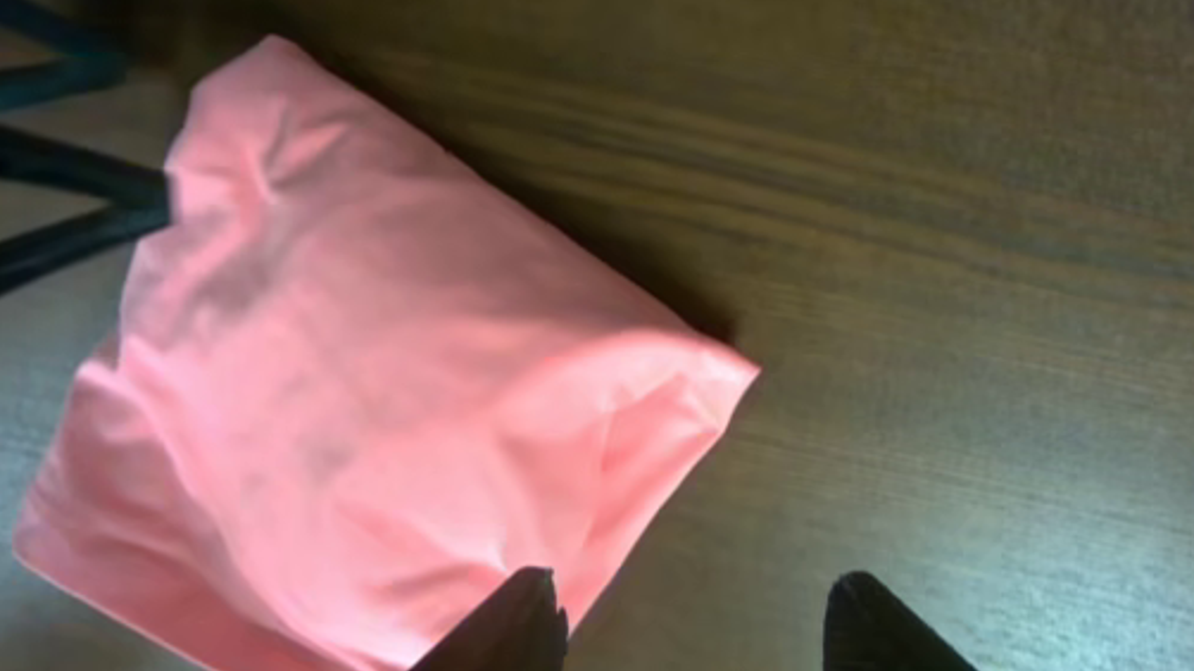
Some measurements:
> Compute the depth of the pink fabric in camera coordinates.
8.8 inches.
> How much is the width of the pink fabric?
7.0 inches.
